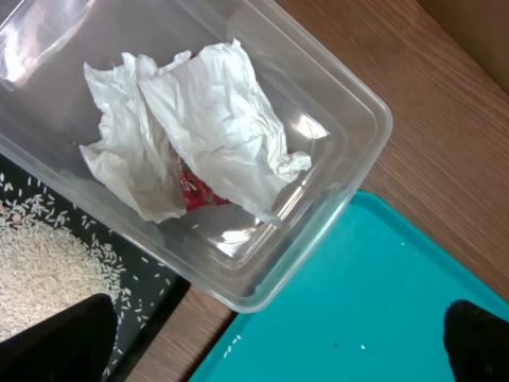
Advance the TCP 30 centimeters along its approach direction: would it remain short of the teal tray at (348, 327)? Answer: No
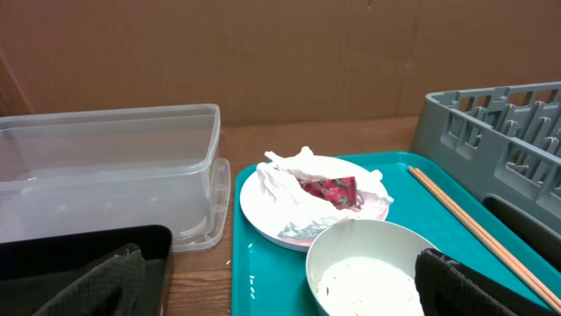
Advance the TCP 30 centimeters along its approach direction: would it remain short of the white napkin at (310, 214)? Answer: No
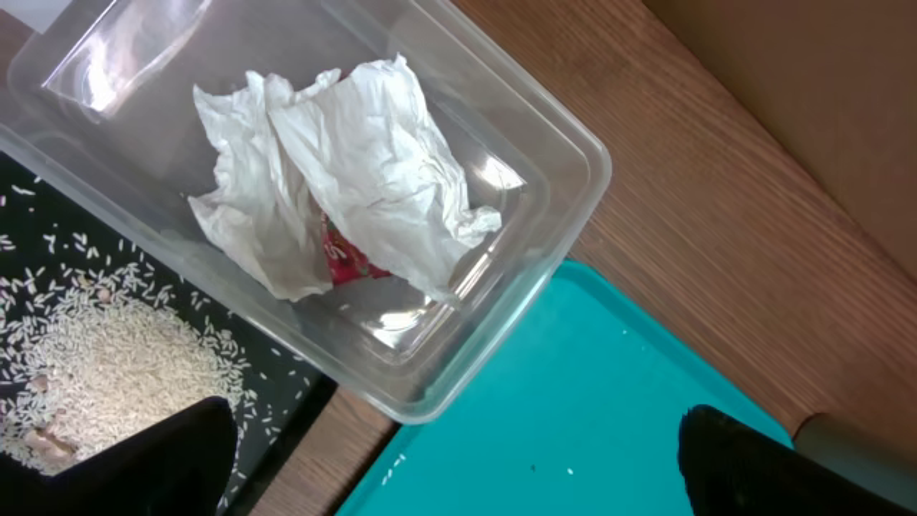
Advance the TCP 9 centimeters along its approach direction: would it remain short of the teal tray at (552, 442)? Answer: Yes
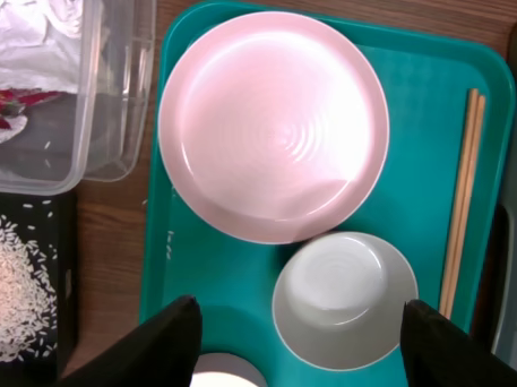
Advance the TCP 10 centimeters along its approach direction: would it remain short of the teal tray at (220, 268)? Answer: Yes
